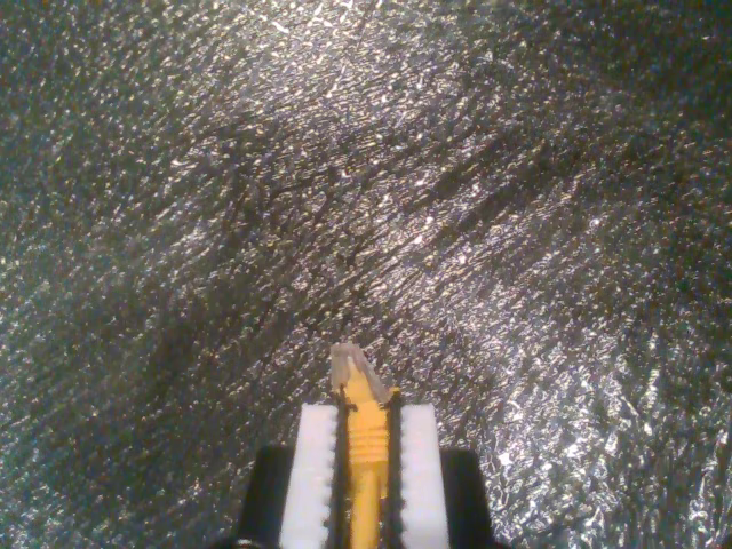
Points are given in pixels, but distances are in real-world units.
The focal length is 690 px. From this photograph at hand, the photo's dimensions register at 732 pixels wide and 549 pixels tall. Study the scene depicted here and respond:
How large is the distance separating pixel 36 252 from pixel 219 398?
8.2cm

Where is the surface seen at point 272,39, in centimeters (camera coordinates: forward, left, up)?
(24.6, 3.6, 8.2)

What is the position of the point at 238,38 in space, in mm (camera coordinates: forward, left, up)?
(246, 48, 82)

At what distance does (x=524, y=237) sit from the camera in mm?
252

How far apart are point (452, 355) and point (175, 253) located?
0.106 metres

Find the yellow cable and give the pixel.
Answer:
[366,452]

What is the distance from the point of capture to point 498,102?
0.818 ft

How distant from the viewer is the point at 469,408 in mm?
254

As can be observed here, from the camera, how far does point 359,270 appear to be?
250 mm

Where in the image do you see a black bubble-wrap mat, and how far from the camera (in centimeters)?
(342,170), 24.9 centimeters

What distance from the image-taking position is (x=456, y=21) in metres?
0.248

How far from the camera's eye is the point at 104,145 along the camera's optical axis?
9.67 inches

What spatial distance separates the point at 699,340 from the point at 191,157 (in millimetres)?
195

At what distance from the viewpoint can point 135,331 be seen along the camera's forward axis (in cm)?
24.9

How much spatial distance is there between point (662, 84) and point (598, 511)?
0.157 m

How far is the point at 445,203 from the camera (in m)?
0.250
